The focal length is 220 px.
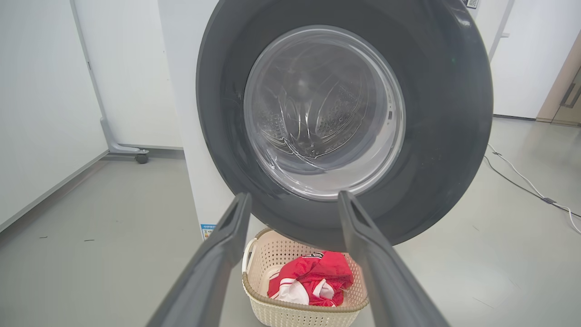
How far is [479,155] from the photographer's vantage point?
263 millimetres

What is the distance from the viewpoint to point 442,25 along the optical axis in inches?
9.55

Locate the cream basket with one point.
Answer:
[290,308]

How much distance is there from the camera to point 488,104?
24.2 cm

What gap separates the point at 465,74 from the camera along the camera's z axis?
0.25m

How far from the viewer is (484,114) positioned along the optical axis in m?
0.25

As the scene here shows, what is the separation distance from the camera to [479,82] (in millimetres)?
242

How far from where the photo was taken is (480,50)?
230 millimetres

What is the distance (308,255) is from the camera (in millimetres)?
580

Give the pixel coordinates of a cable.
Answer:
(521, 177)
